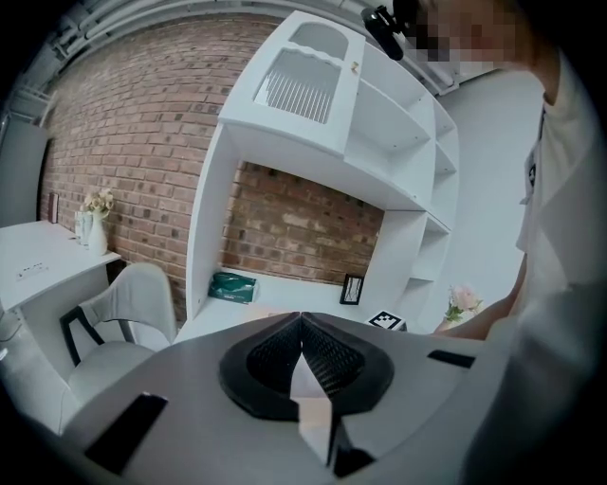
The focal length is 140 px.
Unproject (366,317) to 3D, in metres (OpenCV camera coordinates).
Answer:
(0.308, 0.351, 0.590)

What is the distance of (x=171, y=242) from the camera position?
20.38 inches

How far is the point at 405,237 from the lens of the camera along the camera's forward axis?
0.516m

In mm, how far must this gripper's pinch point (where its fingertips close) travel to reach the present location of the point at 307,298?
562

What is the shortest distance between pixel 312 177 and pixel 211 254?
45.0 centimetres

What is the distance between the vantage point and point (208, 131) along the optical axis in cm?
46.4

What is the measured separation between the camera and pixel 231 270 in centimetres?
54.7

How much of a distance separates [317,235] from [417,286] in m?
0.614

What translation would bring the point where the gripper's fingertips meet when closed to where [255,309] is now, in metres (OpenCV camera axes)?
(-0.138, 0.139, 0.272)

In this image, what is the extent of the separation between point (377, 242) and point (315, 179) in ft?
1.416

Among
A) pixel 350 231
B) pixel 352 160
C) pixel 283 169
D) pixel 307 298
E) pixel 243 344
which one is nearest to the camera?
pixel 243 344

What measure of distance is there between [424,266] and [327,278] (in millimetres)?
533

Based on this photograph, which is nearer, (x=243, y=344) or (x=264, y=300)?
(x=243, y=344)

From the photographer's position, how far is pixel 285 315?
0.102m

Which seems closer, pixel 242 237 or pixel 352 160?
pixel 352 160

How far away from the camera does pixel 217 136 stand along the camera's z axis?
245 mm

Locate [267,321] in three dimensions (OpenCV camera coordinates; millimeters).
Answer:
(-23, 56, 93)

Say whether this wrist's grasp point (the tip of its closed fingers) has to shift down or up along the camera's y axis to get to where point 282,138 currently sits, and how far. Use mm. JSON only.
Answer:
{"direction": "up", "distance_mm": 296}

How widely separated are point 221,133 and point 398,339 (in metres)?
0.419

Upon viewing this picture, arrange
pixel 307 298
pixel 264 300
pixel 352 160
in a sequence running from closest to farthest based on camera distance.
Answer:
pixel 352 160
pixel 264 300
pixel 307 298

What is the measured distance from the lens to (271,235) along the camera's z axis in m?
0.628

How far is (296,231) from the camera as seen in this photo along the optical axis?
65.1 cm

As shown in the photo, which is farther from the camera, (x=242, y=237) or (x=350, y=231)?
(x=350, y=231)

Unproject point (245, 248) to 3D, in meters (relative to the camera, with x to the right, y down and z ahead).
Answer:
(-0.246, 0.025, 0.611)

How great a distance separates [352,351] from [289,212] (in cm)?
60.3

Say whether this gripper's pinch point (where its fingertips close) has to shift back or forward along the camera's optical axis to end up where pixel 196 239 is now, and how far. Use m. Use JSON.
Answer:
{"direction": "forward", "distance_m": 0.181}

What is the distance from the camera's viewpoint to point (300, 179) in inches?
23.90
